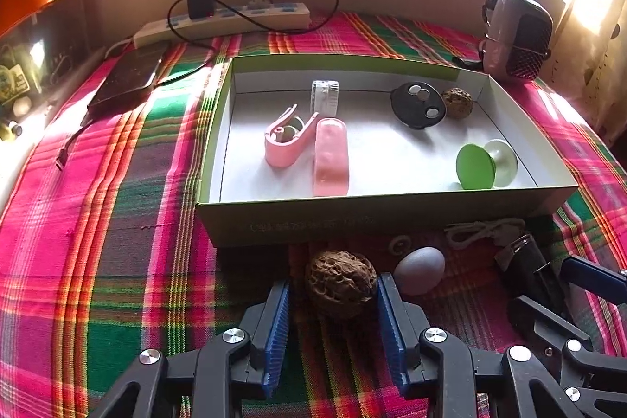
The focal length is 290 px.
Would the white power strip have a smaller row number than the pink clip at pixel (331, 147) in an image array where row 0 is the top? yes
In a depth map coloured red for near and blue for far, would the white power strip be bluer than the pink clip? yes
